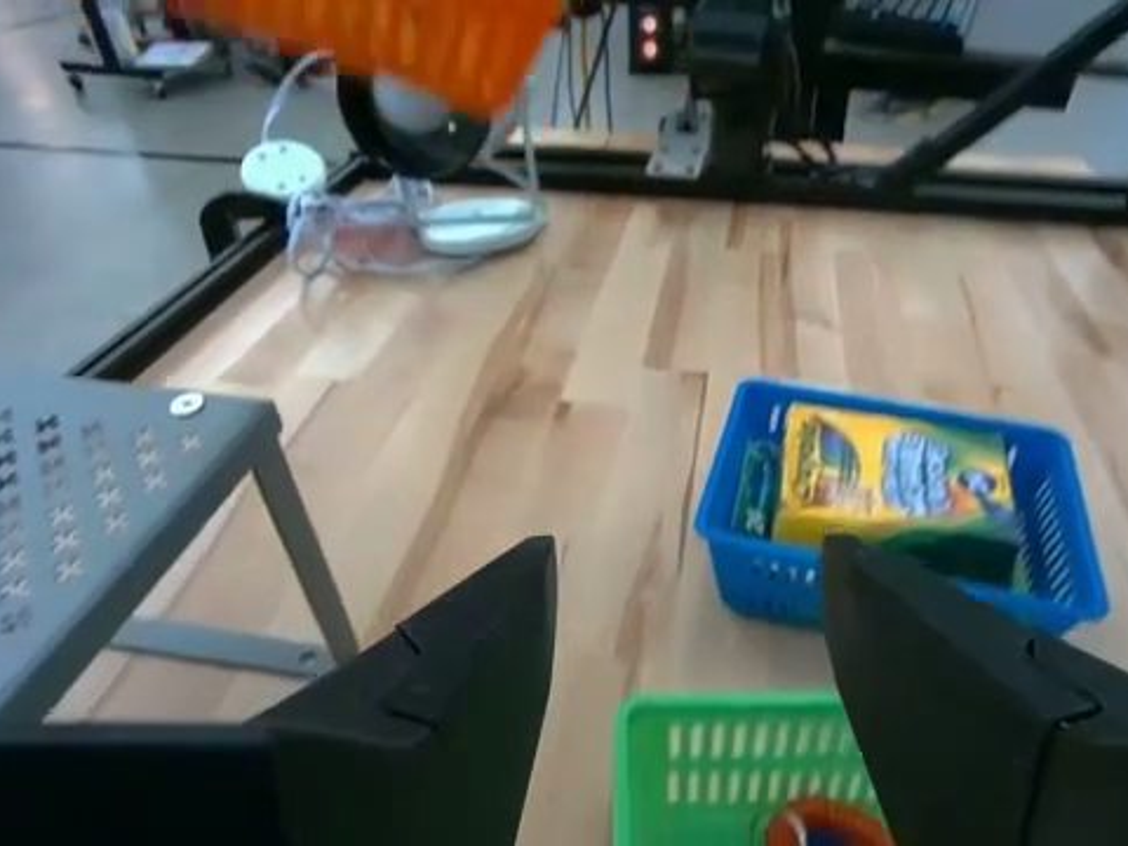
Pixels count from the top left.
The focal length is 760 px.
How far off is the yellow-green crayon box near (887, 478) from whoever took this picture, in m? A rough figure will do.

roughly 0.33 metres

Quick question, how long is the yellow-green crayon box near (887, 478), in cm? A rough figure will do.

roughly 9 centimetres

